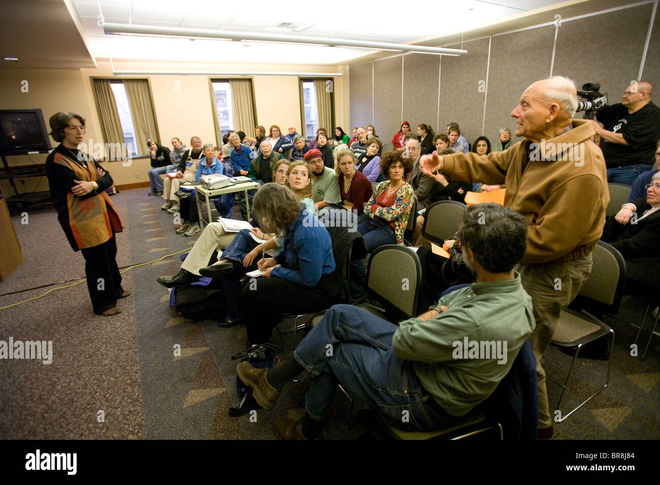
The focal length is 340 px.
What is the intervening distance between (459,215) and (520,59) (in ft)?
16.2

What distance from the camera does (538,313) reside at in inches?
60.4

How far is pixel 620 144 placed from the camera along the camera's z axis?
3342mm

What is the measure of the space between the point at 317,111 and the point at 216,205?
6.90 metres

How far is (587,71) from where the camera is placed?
5008 mm

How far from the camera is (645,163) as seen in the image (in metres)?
3.39

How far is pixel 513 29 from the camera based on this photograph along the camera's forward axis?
227 inches

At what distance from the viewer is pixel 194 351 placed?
8.00 feet

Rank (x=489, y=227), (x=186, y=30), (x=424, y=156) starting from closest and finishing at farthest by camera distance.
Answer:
1. (x=489, y=227)
2. (x=424, y=156)
3. (x=186, y=30)

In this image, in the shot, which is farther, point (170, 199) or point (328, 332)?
point (170, 199)

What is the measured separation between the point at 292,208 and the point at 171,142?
25.2 feet

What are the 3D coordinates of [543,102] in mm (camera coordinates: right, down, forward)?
(896, -587, 1410)

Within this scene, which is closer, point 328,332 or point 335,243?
point 328,332

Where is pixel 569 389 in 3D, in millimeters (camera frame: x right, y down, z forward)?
(1404, 863, 1965)

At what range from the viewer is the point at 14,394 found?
212 cm

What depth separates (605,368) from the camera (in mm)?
2113

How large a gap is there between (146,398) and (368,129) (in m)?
7.22

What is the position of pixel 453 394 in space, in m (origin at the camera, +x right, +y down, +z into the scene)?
(0.43, 0.53, 1.17)

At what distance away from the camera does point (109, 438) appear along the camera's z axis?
1778 millimetres

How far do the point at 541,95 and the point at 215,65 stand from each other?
9.32 m

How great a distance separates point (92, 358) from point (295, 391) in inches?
61.1

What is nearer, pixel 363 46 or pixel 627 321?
pixel 627 321

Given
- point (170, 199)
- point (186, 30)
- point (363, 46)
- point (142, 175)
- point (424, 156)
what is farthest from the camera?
point (142, 175)
